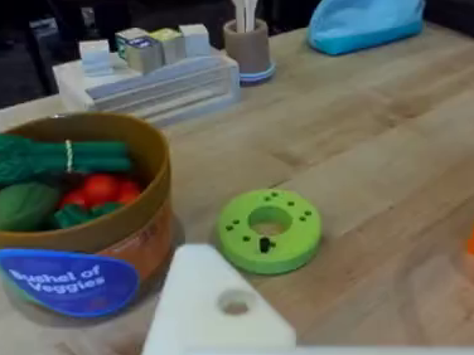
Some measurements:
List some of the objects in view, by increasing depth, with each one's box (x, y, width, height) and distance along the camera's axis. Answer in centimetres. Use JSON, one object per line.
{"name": "red toy tomato", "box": [81, 174, 39, 31], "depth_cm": 33.8}
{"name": "red toy tomato", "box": [117, 180, 24, 25], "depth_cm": 35.4}
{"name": "green round disc", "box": [217, 189, 104, 85], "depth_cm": 39.9}
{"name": "brown cup", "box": [223, 19, 48, 55], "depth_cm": 59.9}

